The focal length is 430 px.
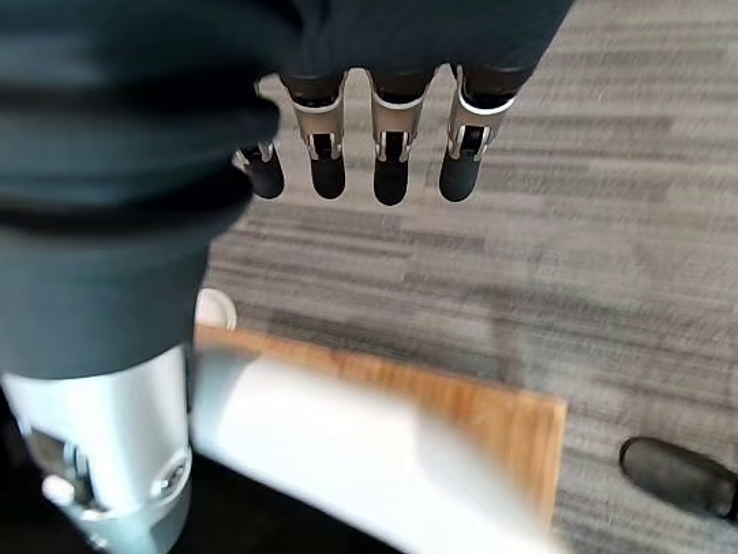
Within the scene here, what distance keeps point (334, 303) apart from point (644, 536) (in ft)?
1.534

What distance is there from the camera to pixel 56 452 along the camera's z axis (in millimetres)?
62

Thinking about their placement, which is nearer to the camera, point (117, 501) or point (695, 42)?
point (117, 501)

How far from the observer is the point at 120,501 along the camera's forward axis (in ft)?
0.239

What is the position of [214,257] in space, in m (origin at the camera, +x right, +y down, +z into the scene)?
(-0.264, -0.034, 0.735)

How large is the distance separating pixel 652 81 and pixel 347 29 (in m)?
0.688

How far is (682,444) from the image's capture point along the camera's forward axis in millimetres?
485

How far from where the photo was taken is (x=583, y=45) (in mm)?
629

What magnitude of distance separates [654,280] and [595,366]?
12.6 cm

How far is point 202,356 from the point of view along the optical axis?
12.9cm

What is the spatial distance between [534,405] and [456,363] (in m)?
0.426

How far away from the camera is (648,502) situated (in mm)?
482

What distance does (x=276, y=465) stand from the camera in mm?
122

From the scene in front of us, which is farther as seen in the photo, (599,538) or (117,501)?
(599,538)

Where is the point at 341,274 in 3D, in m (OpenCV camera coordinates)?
(-0.041, -0.003, 0.658)

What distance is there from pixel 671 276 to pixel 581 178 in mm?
164

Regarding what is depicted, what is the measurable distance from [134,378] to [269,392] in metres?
0.063

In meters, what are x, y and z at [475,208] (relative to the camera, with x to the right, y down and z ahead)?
(0.151, -0.098, 0.618)

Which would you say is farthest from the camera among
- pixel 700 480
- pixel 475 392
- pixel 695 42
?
pixel 695 42

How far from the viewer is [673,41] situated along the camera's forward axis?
0.593 m

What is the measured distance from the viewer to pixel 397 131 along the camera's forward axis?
0.519 ft

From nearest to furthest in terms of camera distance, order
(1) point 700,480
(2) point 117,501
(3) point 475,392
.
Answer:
(2) point 117,501
(3) point 475,392
(1) point 700,480

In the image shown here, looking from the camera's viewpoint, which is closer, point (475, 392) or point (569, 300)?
point (475, 392)
